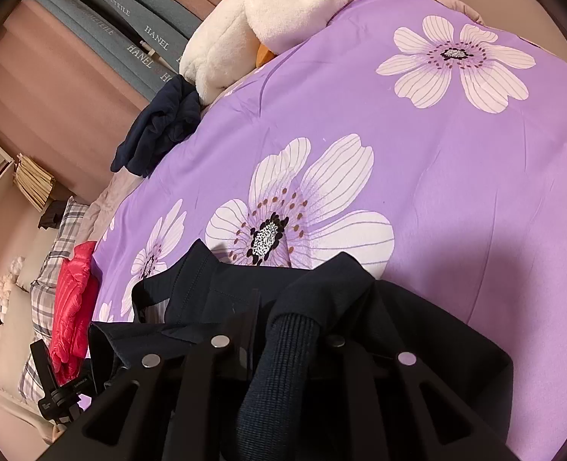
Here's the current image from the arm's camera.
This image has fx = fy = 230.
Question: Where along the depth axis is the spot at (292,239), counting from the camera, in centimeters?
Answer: Somewhere near 19.8 centimeters.

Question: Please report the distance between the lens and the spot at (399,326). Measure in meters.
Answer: The camera is 0.106 meters from the spot at (399,326).

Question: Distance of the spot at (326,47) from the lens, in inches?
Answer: I'd estimate 12.2 inches.

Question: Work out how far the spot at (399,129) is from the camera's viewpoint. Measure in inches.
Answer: About 7.1 inches.

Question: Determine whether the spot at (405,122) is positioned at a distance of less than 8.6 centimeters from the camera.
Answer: No

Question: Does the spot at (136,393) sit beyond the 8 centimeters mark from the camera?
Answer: No

